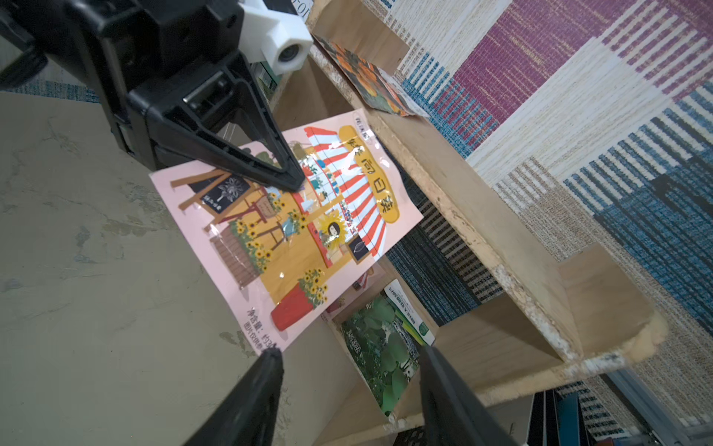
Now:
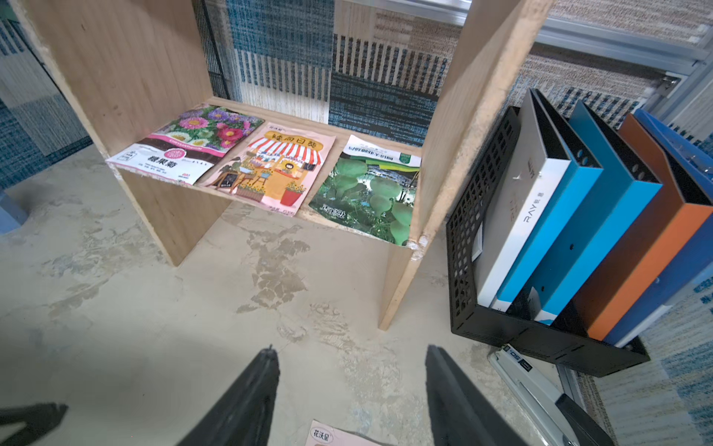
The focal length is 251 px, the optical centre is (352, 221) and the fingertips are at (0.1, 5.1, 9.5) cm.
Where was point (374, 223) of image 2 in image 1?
[375, 376]
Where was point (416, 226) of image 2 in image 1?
[403, 405]
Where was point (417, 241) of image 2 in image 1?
[397, 418]
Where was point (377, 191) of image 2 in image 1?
[391, 347]
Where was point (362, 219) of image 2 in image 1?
[369, 365]
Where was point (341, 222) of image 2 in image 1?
[353, 356]
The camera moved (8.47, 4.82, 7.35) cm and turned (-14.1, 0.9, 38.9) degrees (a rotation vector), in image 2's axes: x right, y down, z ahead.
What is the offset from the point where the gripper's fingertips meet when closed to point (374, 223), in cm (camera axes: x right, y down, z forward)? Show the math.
In image 1: (375, 376)
Lens distortion: small, but non-square pixels can throw off triangulation
Estimated depth ≈ 28.6 cm
Right of the camera = (x - centre x) · depth / focal length = (374 - 352) · 28.6 / 251 = 2.5 cm
Down from the camera = (y - centre y) · depth / focal length = (223 - 221) · 28.6 / 251 = 0.2 cm
From the fingertips = (right, down, depth) - fingertips = (2.5, 0.2, 28.6) - (0.1, 5.1, 9.5) = (2.4, -4.9, 19.1) cm
Between the fingers? no
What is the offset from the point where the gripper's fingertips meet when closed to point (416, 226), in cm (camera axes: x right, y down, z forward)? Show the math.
In image 1: (403, 405)
Lens distortion: small, but non-square pixels can throw off triangulation
Estimated depth ≈ 29.2 cm
Right of the camera = (x - centre x) · depth / focal length = (416 - 352) · 29.2 / 251 = 7.4 cm
Down from the camera = (y - centre y) · depth / focal length = (226 - 221) · 29.2 / 251 = 0.6 cm
From the fingertips = (right, down, depth) - fingertips = (7.4, 0.6, 29.2) - (0.1, 5.1, 9.5) = (7.3, -4.5, 19.7) cm
Between the fingers? no
